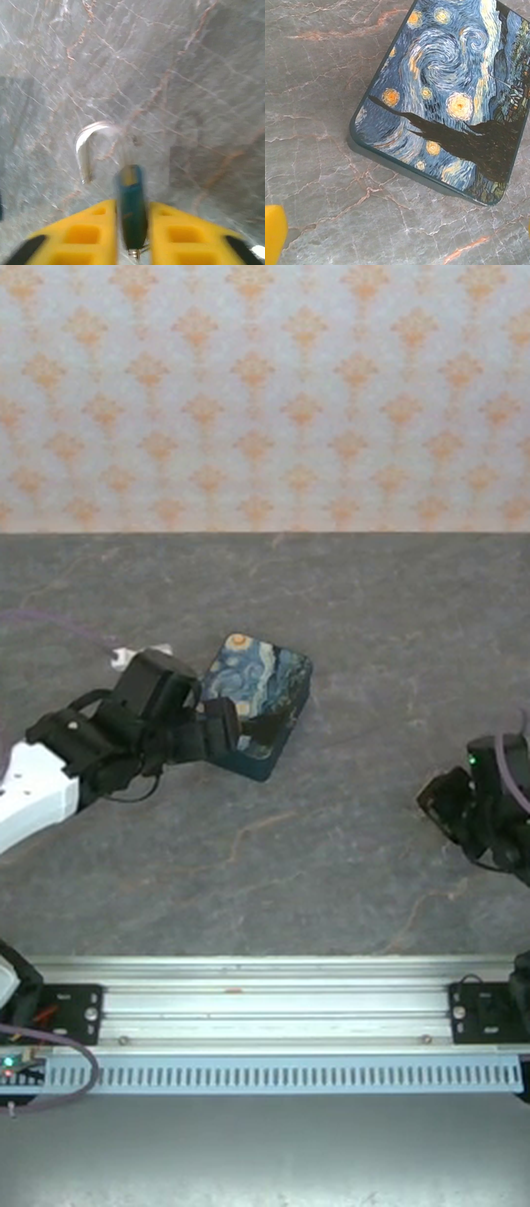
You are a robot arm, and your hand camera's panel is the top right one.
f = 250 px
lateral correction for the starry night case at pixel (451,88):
right by 3.3 centimetres
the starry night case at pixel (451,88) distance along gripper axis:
11.4 centimetres
